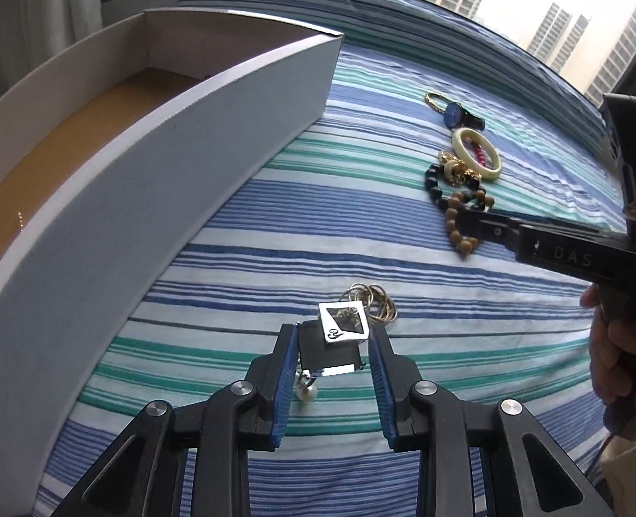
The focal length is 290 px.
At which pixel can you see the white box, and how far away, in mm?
[157,213], 142 mm

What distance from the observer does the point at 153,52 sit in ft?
0.949

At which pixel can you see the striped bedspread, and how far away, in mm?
(287, 213), 217 mm

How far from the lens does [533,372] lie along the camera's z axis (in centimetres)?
18.2

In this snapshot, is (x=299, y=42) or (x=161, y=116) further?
(x=299, y=42)

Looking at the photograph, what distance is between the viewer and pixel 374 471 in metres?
0.136

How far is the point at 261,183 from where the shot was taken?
0.228m

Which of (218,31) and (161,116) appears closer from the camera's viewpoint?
(161,116)

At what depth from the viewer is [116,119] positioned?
0.802ft

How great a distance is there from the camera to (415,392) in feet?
0.252

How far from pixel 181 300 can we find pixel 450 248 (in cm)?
21.3

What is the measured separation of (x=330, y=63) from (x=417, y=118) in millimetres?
161

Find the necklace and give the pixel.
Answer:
(334, 348)

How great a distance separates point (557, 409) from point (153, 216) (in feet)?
1.145

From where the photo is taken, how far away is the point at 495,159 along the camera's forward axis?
31.0cm

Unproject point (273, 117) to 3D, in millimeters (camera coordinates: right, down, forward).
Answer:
(-36, -109, 203)

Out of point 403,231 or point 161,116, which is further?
point 403,231

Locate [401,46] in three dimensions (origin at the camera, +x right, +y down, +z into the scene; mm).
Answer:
(165, -435, 454)

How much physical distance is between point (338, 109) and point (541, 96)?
2.003 feet

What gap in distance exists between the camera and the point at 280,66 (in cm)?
16.5
